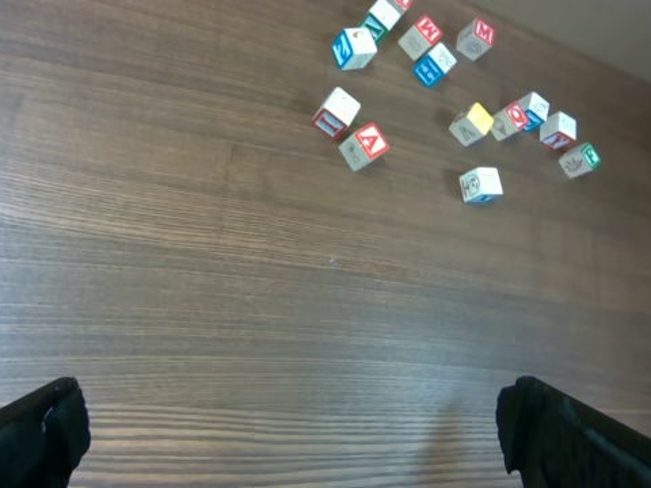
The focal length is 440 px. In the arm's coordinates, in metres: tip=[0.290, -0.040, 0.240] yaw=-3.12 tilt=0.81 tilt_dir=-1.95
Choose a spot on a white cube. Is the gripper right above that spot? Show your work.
White cube: at (480, 180)
Spot straight below the gripper: (163, 377)
Gap right in the image: about 0.302 m
Gap up in the image: about 0.199 m
Image right, in the arm's axes = (cos(yaw), sin(yaw)) = (cos(-3.12), sin(-3.12)) = (-1.000, -0.022)
Image up, in the arm's axes = (-sin(yaw), cos(yaw)) = (0.022, -1.000)
Move = gap right * image right + gap up * image up = 0.302 * (-1.000, -0.022) + 0.199 * (0.022, -1.000) = (-0.298, -0.206) m
New position = tip + move = (0.290, -0.040) + (-0.298, -0.206) = (-0.008, -0.246) m
Length of the move = sqrt((-0.298)^2 + (-0.206)^2) = 0.362 m
Lined up (within 0.02 m)? 0.362 >= 0.02, so no
